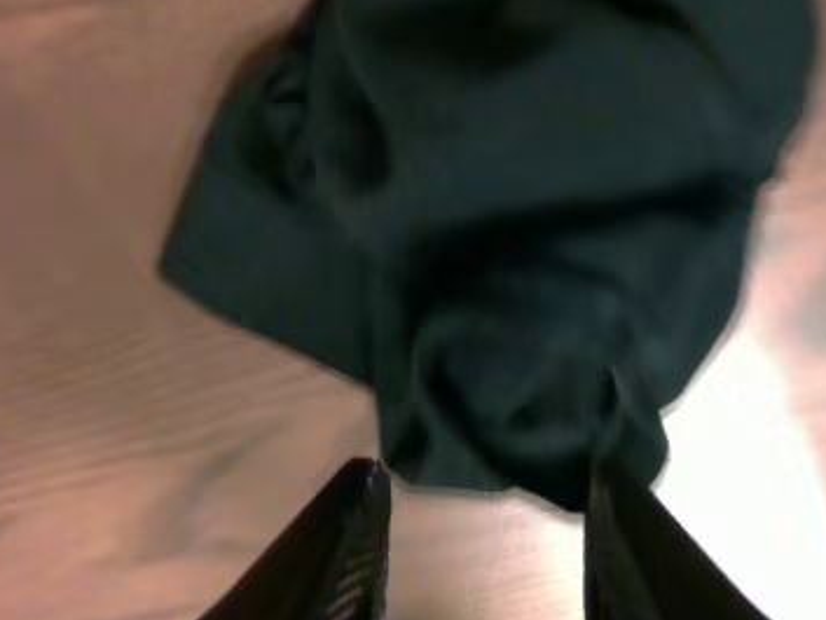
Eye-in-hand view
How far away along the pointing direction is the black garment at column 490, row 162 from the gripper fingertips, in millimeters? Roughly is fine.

175 mm.

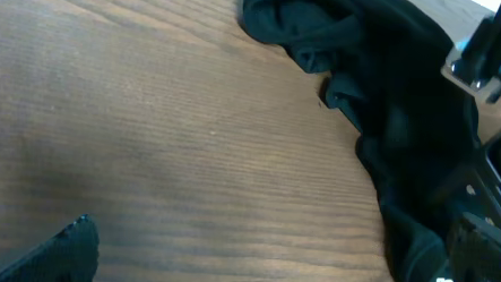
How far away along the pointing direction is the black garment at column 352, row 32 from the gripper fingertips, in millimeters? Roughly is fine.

271 mm.

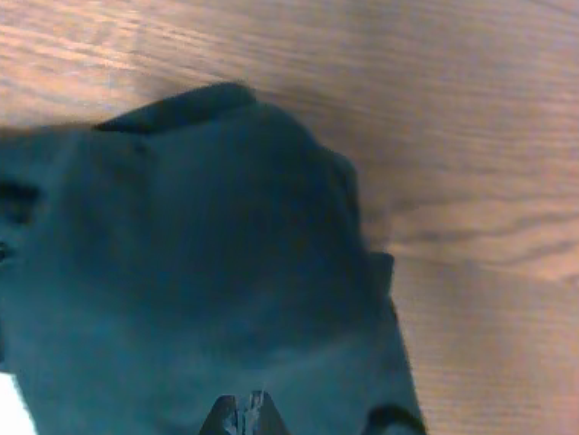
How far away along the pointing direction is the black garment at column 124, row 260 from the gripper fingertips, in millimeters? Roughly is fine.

119 mm.

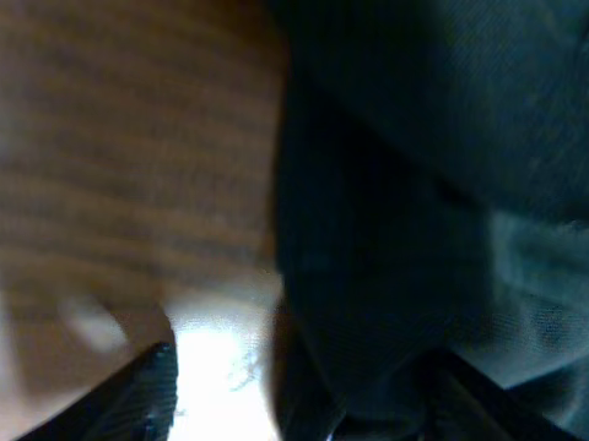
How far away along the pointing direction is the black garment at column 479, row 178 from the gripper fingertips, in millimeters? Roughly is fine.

30 mm.

